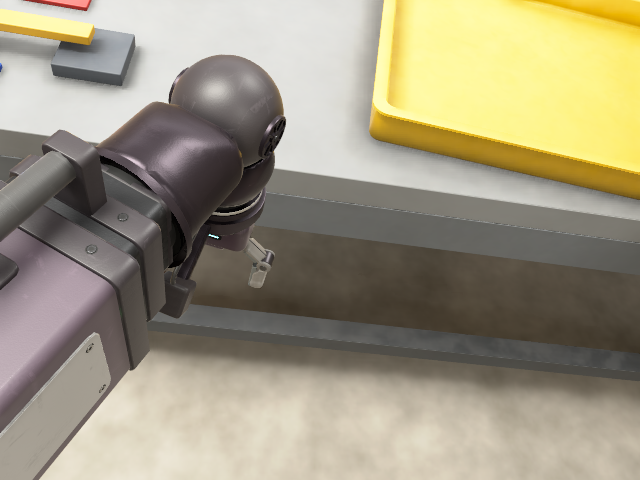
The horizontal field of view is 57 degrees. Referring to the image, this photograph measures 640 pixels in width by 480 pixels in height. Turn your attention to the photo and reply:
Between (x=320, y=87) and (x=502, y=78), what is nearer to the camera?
(x=320, y=87)

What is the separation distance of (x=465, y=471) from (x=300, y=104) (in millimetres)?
1046

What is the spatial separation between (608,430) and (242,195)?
153.8cm

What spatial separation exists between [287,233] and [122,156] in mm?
1472

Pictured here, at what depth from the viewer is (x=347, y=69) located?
0.910m

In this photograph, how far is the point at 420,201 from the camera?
810 millimetres

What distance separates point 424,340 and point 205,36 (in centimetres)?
79.8

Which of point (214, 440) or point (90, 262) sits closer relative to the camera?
point (90, 262)

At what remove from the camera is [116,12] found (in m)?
0.889

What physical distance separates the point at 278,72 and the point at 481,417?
108.6cm

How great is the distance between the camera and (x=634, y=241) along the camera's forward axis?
0.872m

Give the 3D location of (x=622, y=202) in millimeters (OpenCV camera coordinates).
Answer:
(437, -54, 846)

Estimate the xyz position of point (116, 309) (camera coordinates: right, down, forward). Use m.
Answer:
(-0.091, 0.031, 0.263)

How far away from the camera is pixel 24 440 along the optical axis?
0.241 m

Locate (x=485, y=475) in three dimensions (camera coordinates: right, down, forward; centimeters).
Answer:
(40.9, 58.2, 144.6)

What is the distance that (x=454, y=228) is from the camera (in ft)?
2.813

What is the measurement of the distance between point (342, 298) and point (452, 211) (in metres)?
0.877

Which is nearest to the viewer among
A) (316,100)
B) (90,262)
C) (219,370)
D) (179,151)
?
(90,262)

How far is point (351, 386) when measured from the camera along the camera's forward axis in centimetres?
151.9

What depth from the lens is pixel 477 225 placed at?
85.0 cm

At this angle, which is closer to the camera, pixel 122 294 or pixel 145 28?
pixel 122 294

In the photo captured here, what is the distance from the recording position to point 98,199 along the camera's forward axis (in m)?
0.272

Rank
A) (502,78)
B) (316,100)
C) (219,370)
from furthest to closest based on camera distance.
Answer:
1. (219,370)
2. (502,78)
3. (316,100)
